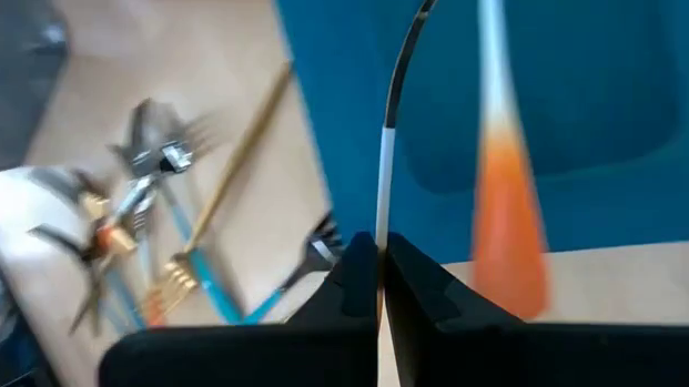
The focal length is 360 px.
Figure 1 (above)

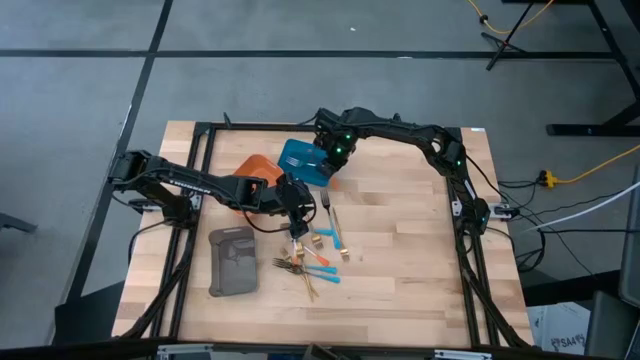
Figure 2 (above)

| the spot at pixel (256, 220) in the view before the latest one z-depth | 23.2 cm. |
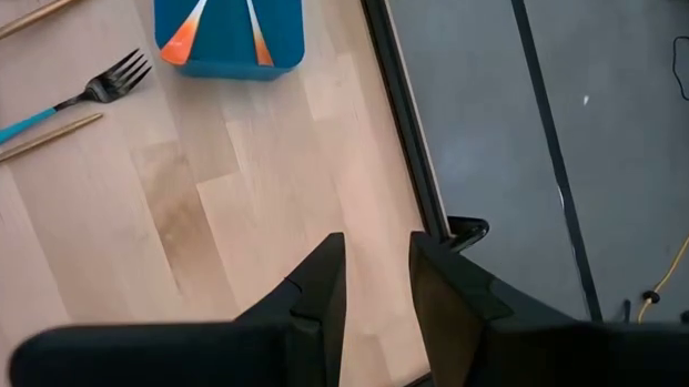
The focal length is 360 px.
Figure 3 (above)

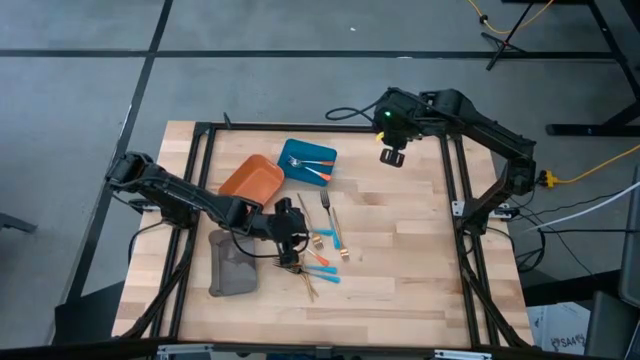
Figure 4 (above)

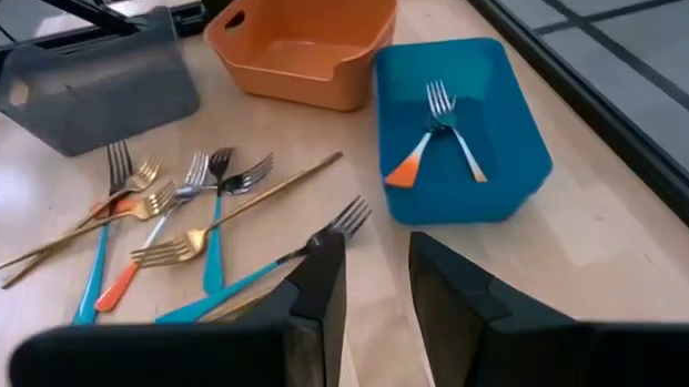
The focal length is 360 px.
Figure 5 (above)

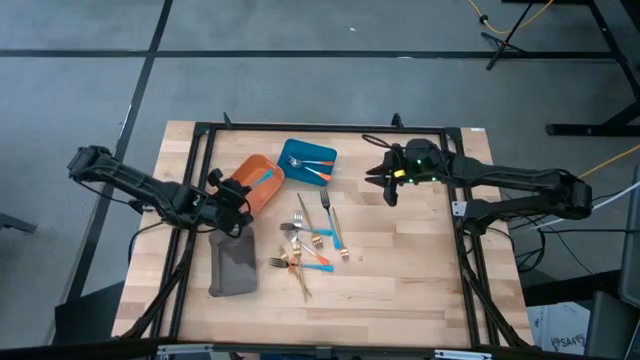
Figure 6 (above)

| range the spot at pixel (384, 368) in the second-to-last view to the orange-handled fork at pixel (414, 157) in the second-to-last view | 16.1 cm. |
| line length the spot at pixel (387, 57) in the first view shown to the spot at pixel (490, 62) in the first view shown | 4.7 cm. |
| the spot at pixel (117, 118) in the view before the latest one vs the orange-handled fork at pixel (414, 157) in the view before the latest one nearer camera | The orange-handled fork at pixel (414, 157) in the view before the latest one. |
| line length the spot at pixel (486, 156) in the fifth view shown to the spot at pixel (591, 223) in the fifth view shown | 10.6 cm. |
